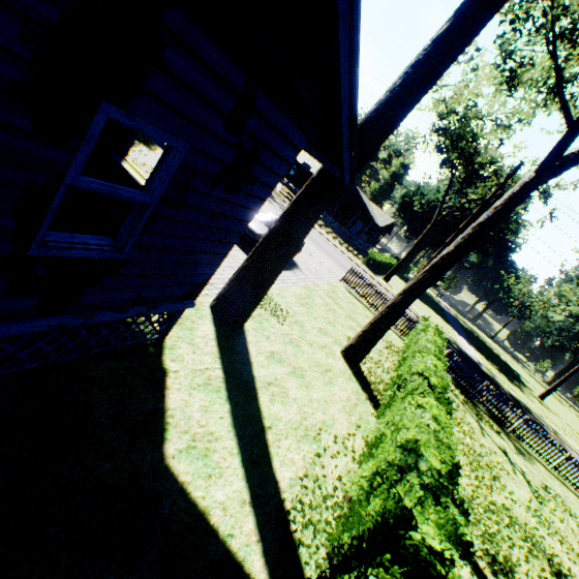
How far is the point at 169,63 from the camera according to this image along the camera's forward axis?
2.78m

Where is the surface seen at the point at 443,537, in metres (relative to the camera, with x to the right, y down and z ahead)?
(1.88, 3.03, 4.10)

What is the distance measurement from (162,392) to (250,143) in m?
4.06

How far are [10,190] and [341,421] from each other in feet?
25.3

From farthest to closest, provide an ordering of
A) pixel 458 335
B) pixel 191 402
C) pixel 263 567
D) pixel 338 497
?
pixel 458 335 > pixel 338 497 > pixel 191 402 > pixel 263 567

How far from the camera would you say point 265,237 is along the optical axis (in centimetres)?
783

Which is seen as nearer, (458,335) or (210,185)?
(210,185)

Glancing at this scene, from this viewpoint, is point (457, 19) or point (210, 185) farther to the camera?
point (457, 19)

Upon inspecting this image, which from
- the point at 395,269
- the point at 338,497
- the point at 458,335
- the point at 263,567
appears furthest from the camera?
the point at 458,335

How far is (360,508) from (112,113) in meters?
5.68

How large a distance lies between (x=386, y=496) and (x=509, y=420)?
1795 cm

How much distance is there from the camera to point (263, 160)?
4685 millimetres

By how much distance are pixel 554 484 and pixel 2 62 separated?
74.2ft

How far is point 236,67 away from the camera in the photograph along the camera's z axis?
10.8 feet

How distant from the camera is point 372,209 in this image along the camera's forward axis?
176 ft

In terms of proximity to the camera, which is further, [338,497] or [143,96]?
[338,497]

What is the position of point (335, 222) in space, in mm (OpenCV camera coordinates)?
(6859, -10070, 49276)

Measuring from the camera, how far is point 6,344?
380 cm

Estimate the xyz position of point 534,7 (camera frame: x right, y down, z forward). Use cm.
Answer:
(576, -666, 762)

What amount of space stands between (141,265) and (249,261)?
3.72 meters

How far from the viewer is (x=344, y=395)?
9378 mm

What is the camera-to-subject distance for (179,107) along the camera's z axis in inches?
124

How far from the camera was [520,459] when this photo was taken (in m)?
15.5
